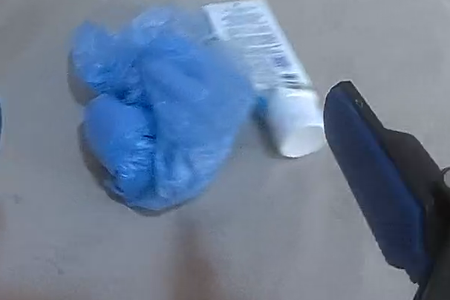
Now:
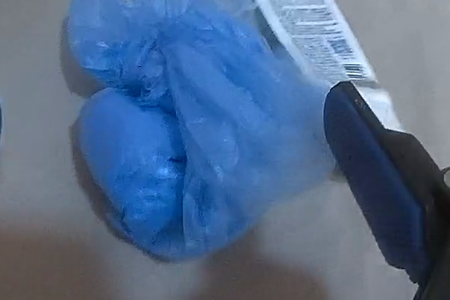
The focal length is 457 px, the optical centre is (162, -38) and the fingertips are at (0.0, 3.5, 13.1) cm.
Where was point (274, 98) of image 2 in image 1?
[225, 93]
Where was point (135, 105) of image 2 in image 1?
[122, 103]
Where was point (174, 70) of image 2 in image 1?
[147, 75]
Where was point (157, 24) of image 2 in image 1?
[136, 49]
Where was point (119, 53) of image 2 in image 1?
[110, 70]
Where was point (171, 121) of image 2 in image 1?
[147, 111]
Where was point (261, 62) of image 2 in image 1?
[217, 70]
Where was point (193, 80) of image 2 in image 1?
[162, 81]
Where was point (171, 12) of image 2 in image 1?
[146, 39]
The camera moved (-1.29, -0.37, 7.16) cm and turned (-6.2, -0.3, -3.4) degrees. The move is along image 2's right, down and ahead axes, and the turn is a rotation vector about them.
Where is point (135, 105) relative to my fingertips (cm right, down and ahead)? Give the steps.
Match in image 1: (122, 103)
Lens distortion: small
Without the rotation = (122, 103) rotated by (6.2, 0.3, 3.4) degrees = (119, 48)
Parallax in y = 48 − 105 = -57 px
Pixels from centre = 48 − (-38) = 86 px
Depth = (focal length × move down − pixels from centre × move ahead) ÷ parallax = (457 × (-0.37) − 86 × 7.16) ÷ (-57) = (-169.09 − 615.76) ÷ (-57) = -784.85 ÷ (-57) = 13.8 cm
Right of the camera ≈ -0.8 cm
Down from the camera ≈ 4.5 cm
Offset = (right, down, depth) − fingertips = (-0.8, 4.5, 13.8) − (0.0, 3.5, 13.1) = (-0.8, 1.0, 0.7) cm
Is that point where the fingertips would close? maybe
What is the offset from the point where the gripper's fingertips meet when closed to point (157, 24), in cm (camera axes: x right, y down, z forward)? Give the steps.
Match in image 1: (136, 49)
Lens distortion: small
Without the rotation = (136, 49) rotated by (6.2, 0.3, 3.4) degrees = (135, -3)
Parallax in y = -3 − 24 = -27 px
Pixels from centre = -3 − (-38) = 35 px
Depth = (focal length × move down − pixels from centre × move ahead) ÷ parallax = (457 × (-0.37) − 35 × 7.16) ÷ (-27) = (-169.09 − 250.6) ÷ (-27) = -419.69 ÷ (-27) = 15.5 cm
Right of the camera = (x − centre x) × depth ÷ focal length = (157 − 162) × 15.5 ÷ 457 = -0.2 cm
Down from the camera = (y − centre y) × depth ÷ focal length = (24 − (-38)) × 15.5 ÷ 457 = 2.1 cm
Offset = (right, down, depth) − fingertips = (-0.2, 2.1, 15.5) − (0.0, 3.5, 13.1) = (-0.2, -1.4, 2.4) cm
Is that point where the fingertips would close? no
